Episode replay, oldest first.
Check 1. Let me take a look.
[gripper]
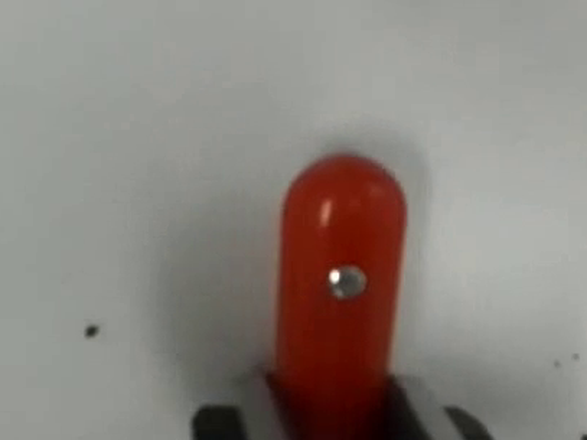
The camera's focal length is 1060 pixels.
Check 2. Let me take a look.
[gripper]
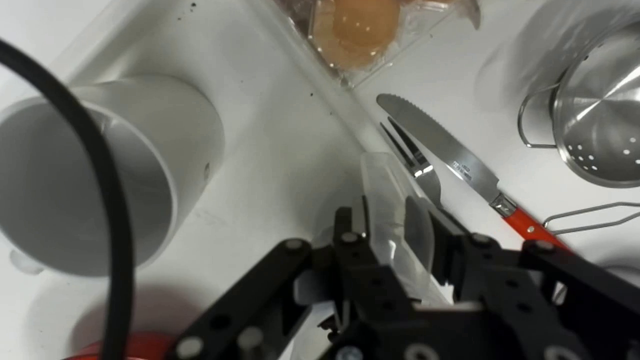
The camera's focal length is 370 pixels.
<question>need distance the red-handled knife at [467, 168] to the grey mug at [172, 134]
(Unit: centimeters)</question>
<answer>18.8 centimeters</answer>
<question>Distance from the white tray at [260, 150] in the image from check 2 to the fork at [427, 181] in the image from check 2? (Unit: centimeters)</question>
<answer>11.5 centimeters</answer>
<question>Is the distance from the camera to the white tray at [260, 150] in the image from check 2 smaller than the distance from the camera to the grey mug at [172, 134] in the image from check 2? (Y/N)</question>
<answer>N</answer>
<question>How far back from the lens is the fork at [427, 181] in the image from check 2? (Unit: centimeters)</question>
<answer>24.9 centimeters</answer>
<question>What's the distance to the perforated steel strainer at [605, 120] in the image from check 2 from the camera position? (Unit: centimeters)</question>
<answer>21.9 centimeters</answer>
